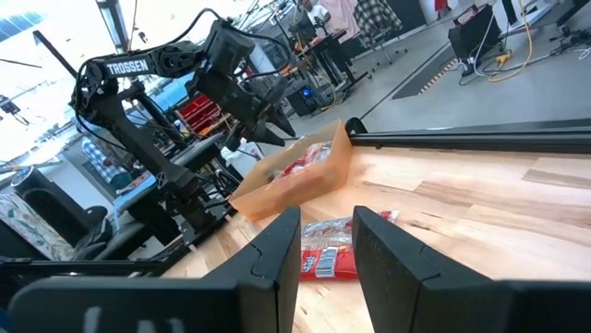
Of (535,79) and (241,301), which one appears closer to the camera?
(241,301)

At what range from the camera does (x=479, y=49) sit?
9.641 feet

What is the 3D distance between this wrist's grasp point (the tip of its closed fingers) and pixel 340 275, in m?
0.260

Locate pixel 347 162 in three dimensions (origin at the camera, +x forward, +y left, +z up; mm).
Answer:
(628, -103, 13)

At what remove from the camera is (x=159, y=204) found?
3.712ft

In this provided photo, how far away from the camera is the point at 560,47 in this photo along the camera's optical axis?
2339 mm

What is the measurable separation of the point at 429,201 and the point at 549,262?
0.155 m

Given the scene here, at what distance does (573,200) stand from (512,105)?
2.231 m

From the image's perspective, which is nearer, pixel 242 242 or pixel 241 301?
pixel 241 301

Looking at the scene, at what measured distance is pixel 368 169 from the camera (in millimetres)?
565

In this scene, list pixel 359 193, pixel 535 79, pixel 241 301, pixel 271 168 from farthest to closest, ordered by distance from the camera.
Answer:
pixel 535 79 > pixel 271 168 > pixel 359 193 > pixel 241 301

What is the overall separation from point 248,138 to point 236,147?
0.045 metres

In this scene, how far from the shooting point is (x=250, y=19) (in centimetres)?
453.3

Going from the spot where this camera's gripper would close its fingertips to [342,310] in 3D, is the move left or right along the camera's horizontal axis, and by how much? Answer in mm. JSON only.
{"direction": "right", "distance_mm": 37}

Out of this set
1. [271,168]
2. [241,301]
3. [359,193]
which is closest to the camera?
[241,301]

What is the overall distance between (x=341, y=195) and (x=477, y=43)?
3.191 m

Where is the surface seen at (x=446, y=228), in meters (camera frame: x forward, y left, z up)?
(0.341, -0.169, -0.068)

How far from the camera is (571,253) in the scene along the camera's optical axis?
245 millimetres

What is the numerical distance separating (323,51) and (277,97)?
4.420 metres

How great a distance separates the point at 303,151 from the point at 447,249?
1.574ft

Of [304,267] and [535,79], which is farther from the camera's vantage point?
[535,79]

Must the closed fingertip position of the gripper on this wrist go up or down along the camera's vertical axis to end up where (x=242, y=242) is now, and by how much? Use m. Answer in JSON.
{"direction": "down", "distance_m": 0.136}

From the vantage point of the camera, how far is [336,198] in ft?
1.785

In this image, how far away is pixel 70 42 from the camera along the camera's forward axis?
352.9 centimetres

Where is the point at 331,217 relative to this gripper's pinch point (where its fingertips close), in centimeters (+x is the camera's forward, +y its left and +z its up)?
(39.1, -4.4, -6.3)

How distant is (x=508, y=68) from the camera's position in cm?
254.1

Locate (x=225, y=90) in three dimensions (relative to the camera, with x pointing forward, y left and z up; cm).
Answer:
(55.6, 13.5, 14.5)
